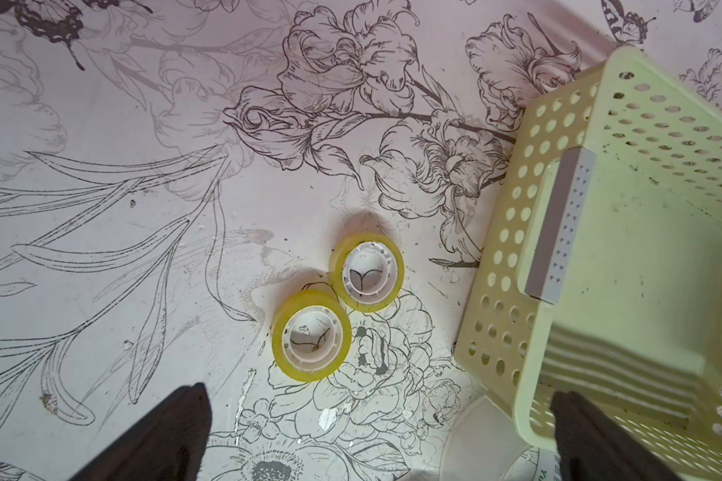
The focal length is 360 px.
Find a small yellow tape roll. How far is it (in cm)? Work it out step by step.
Pixel: (366, 267)
Endpoints: (329, 272), (404, 272)
Size in the image = 404 − 329 = 75 px
Real size ≈ 4.7 cm
Distance = focal length × real size ÷ size in the image = 360 × 4.7 ÷ 75 = 22.6 cm
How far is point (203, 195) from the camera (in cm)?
21.0
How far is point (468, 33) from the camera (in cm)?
26.9
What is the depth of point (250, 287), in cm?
21.8
